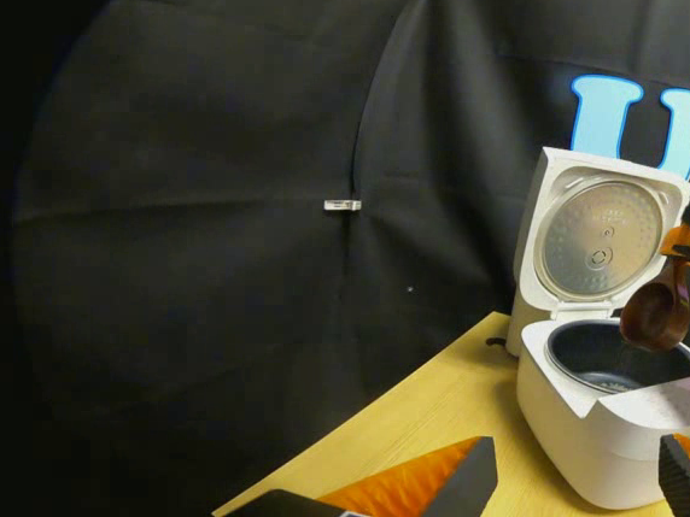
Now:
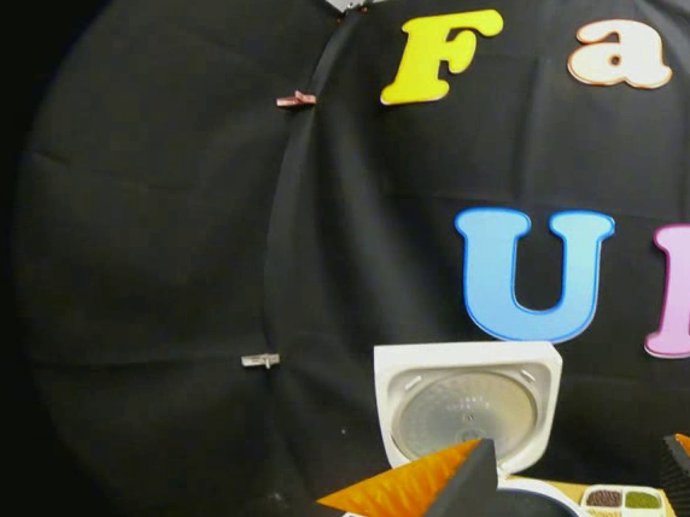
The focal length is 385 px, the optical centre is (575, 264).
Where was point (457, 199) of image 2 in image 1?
[575, 65]
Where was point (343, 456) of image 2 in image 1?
[405, 317]
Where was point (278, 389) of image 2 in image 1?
[353, 238]
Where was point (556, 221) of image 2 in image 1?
[667, 95]
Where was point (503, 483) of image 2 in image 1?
[610, 313]
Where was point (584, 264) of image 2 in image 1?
[687, 134]
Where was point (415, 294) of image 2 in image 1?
[517, 146]
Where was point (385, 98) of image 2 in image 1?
out of view
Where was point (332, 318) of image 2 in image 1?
[427, 164]
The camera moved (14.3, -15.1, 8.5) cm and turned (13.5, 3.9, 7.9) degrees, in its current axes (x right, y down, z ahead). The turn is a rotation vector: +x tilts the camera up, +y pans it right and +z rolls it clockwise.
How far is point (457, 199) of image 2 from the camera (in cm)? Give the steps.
Match in image 1: (575, 65)
Lens distortion: too large to triangulate
Depth ≈ 79.1 cm
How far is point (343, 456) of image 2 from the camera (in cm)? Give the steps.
Match in image 1: (405, 317)
Lens distortion: too large to triangulate
Depth ≈ 74.7 cm
